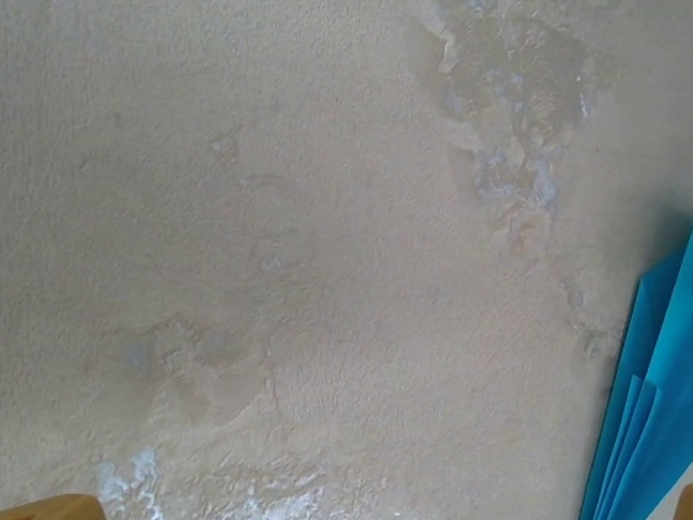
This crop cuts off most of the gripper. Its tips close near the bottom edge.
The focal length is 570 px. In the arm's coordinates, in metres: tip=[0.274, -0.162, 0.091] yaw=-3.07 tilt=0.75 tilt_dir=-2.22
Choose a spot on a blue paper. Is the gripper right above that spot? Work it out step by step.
Blue paper: pixel (692, 361)
Spot straight below the gripper: (241, 447)
Offset right in the picture: about 0.194 m
Offset up in the picture: about 0.023 m
Picture right, in the arm's axes = (cos(yaw), sin(yaw)) = (cos(-3.07), sin(-3.07)) = (-0.997, -0.072)
Picture up, in the arm's axes = (-sin(yaw), cos(yaw)) = (0.072, -0.997)
Move = offset right * picture right + offset up * picture up = 0.194 * (-0.997, -0.072) + 0.023 * (0.072, -0.997) = (-0.192, -0.037) m
New position = tip + move = (0.274, -0.162) + (-0.192, -0.037) = (0.082, -0.199) m
Distance to move = sqrt((-0.192)^2 + (-0.037)^2) = 0.196 m
Lined up (within 0.02 m)? 0.196 >= 0.02, so no
